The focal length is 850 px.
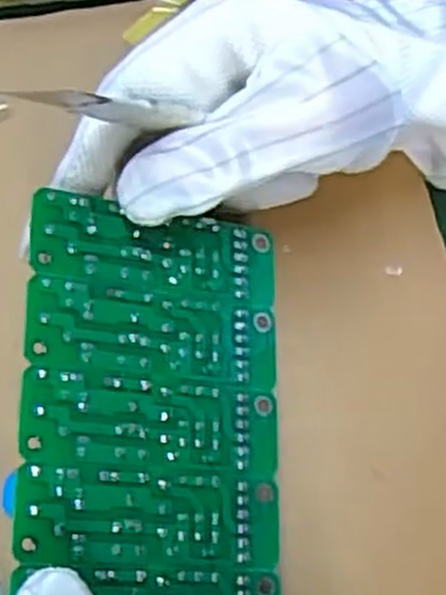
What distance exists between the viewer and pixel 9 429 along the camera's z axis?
11.33 inches

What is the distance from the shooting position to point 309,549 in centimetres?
27.2

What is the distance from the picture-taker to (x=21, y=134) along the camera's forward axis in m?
0.325

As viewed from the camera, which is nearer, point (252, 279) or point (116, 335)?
point (116, 335)

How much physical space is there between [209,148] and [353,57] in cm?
5.0

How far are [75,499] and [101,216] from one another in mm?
82

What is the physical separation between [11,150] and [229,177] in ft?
0.373

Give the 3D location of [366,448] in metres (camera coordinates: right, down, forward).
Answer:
(0.047, 0.051, 0.286)

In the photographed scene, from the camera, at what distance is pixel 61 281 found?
9.28 inches

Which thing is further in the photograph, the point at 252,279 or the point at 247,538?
the point at 252,279

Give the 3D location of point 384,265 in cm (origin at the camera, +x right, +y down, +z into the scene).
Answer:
(5.7, -1.1, 31.4)

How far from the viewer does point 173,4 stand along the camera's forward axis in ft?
1.146

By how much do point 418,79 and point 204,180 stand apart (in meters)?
0.077

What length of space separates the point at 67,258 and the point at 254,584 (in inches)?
4.18

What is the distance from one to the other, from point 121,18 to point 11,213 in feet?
0.310

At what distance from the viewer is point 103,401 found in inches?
9.11

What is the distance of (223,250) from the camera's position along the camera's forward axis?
0.263 m

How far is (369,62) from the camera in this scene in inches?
10.14

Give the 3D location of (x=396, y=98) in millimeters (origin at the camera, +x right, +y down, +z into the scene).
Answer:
(51, -59, 265)

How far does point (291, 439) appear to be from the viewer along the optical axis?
28.3 cm
